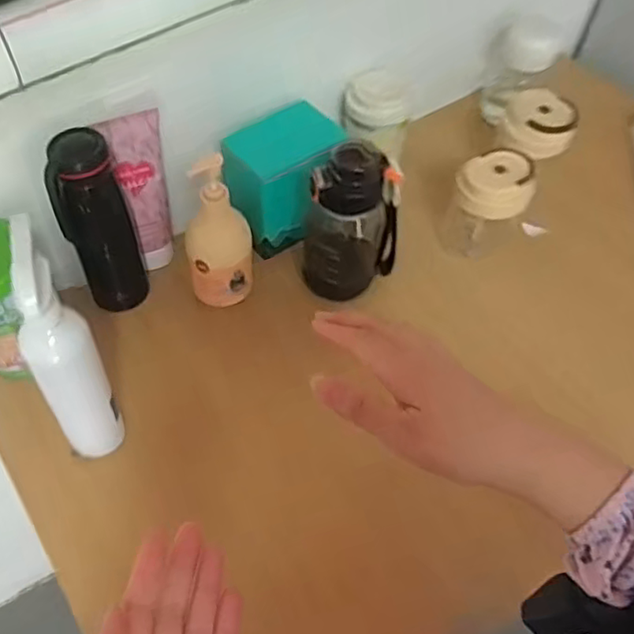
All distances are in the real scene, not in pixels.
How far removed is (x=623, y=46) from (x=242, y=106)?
0.549 m

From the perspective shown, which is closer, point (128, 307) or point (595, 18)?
point (128, 307)

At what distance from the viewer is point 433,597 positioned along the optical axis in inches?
20.73

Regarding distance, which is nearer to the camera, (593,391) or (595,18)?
(593,391)

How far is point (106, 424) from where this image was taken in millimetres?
570

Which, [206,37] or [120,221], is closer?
[120,221]

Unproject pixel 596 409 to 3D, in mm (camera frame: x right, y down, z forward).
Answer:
(289, 107, 681)

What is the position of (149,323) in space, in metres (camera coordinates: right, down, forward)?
(-0.213, 0.012, 0.747)

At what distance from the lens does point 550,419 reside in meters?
0.677

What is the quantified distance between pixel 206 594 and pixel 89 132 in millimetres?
481

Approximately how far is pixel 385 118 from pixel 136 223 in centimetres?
33.2

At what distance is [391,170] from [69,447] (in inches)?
17.04

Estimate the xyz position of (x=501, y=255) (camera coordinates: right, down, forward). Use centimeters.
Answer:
(21.4, -6.2, 80.2)

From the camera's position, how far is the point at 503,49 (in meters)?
0.916

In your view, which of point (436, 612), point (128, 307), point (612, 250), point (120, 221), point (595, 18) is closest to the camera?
point (436, 612)

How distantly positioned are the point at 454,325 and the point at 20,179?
50.7 centimetres

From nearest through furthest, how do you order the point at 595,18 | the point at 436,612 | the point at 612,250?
the point at 436,612, the point at 612,250, the point at 595,18

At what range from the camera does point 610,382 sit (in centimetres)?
70.2

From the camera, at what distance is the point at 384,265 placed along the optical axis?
2.503 feet

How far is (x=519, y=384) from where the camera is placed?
0.700 m

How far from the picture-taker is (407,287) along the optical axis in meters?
0.779

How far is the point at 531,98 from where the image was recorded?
31.64 inches

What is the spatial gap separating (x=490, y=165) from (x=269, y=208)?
0.243 meters
